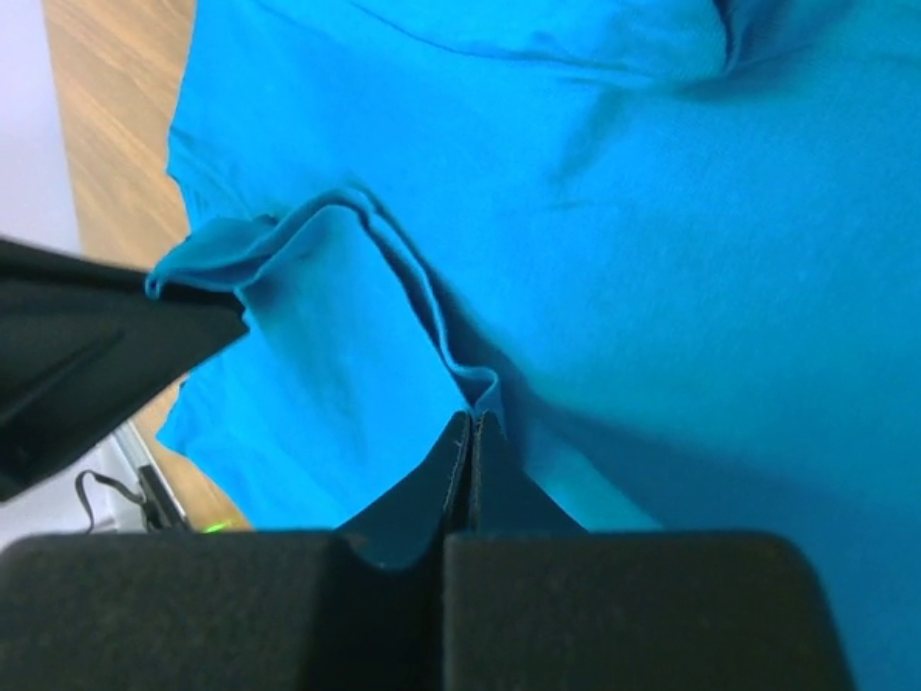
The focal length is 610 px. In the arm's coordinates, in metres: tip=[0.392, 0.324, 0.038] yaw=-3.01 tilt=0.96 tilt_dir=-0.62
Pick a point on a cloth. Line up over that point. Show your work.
Cloth: at (660, 203)
Spot straight below the gripper: (514, 409)
Gap right in the image: about 0.041 m
Gap up in the image: about 0.053 m
Image right, in the arm's axes = (cos(yaw), sin(yaw)) = (cos(-3.01), sin(-3.01)) = (-0.991, -0.131)
Image up, in the arm's axes = (-sin(yaw), cos(yaw)) = (0.131, -0.991)
Move = gap right * image right + gap up * image up = 0.041 * (-0.991, -0.131) + 0.053 * (0.131, -0.991) = (-0.034, -0.058) m
New position = tip + move = (0.392, 0.324) + (-0.034, -0.058) = (0.358, 0.266) m
Length of the move = sqrt((-0.034)^2 + (-0.058)^2) = 0.067 m
Lined up before the move (within 0.02 m)? 0.067 >= 0.02, so no
